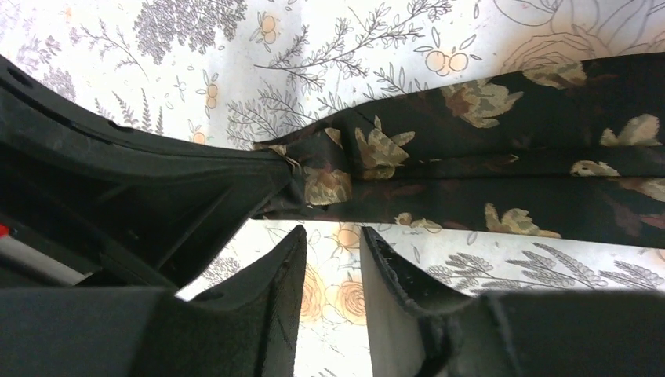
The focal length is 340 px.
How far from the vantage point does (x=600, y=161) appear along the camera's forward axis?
0.407 feet

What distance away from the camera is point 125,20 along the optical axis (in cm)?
27.0

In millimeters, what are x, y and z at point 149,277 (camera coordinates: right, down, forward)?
(-75, 34, 136)

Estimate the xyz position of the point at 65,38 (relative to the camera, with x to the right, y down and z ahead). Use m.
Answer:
(-0.256, -0.145, 0.318)

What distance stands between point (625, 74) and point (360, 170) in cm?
10.7

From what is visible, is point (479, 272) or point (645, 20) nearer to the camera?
point (645, 20)

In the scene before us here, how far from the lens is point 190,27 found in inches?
9.21

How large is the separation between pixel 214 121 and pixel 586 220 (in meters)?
0.216

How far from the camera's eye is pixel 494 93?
0.444 feet

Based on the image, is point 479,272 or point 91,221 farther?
point 479,272

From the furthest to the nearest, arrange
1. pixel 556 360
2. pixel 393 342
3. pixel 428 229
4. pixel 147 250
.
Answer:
pixel 428 229, pixel 147 250, pixel 393 342, pixel 556 360

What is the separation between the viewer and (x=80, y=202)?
0.352 ft

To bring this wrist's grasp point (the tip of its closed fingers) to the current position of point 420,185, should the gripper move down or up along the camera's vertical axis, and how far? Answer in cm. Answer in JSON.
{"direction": "up", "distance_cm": 2.1}

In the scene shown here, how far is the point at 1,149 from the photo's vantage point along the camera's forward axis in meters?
0.085

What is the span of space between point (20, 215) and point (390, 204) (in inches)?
5.29

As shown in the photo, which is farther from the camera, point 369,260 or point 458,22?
point 458,22

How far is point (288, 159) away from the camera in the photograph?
7.01 inches

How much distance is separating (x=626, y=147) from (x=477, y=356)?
127mm

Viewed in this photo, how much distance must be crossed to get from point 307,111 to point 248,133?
0.048 meters

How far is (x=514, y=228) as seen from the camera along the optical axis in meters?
0.143

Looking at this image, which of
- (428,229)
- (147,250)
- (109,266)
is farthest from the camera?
(428,229)

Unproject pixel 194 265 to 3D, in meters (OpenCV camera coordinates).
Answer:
(-0.067, 0.034, 0.159)

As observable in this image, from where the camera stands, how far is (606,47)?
12.6 centimetres

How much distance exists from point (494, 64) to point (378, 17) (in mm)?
61

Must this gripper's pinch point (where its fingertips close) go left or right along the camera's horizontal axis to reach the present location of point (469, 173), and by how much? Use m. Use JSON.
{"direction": "right", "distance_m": 0.059}

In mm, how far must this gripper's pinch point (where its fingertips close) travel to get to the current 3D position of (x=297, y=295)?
47

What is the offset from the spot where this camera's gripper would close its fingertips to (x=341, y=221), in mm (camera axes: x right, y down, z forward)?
(4, -3, 36)
